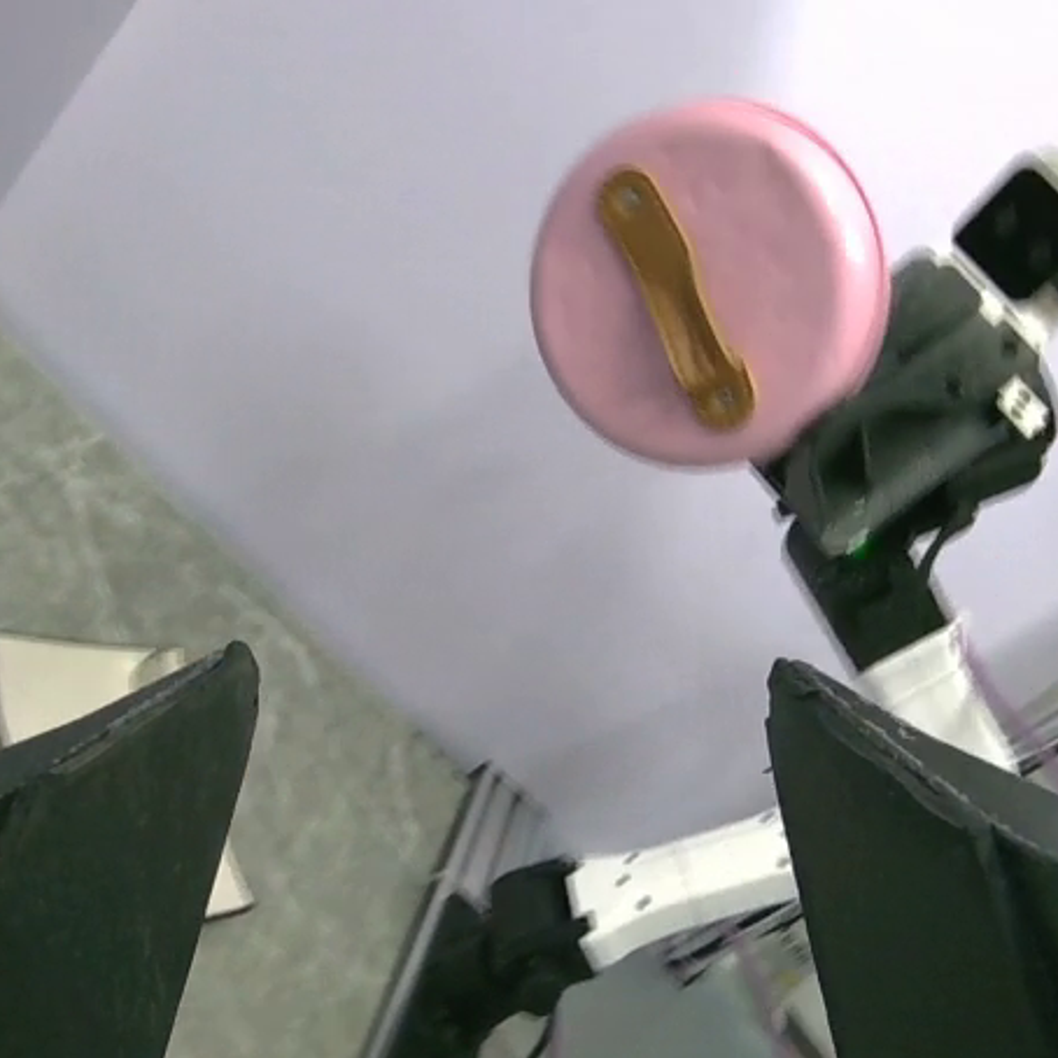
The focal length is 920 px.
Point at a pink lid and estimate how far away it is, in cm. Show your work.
Pixel: (772, 215)
Edges: (569, 399), (845, 166)
Apparent size = √((845 - 569)² + (399 - 166)²) = 361 px
Real size ≈ 10.2 cm
Depth = focal length · real size / apparent size = 920 · 10.2 / 361 = 26.0 cm
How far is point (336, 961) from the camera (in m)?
0.653
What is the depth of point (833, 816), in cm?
11.4
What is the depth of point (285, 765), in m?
0.746
